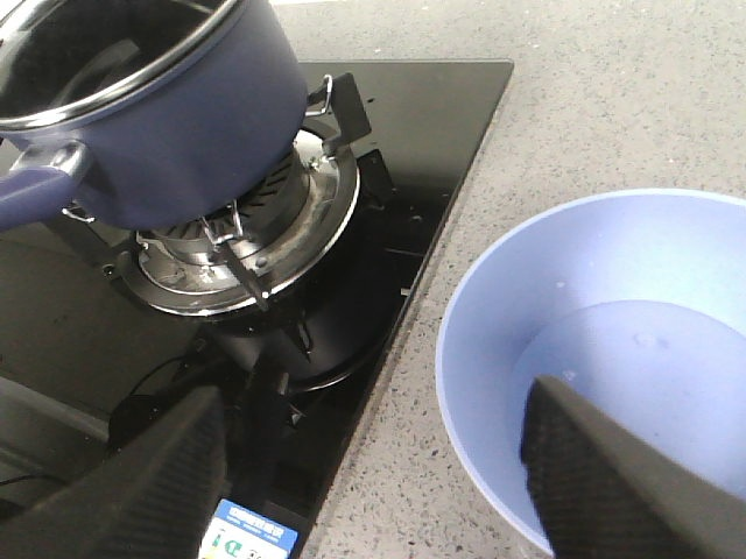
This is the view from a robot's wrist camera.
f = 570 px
Prompt: In a horizontally flipped print of this photo, which half, left or right, should you tell a friend to check for the side handle at (35,188)?
Response: Right

Prompt: To extend this photo's scene beyond the side handle at (35,188), continuing away from the gripper, should I add canvas on the right or left edge?
Response: Left

